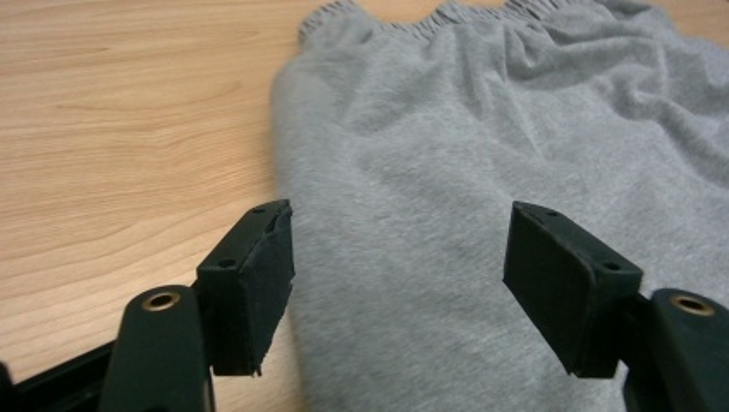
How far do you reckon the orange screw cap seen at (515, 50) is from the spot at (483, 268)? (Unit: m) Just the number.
not in the image
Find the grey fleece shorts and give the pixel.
(482, 172)
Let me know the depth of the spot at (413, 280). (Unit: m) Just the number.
0.156
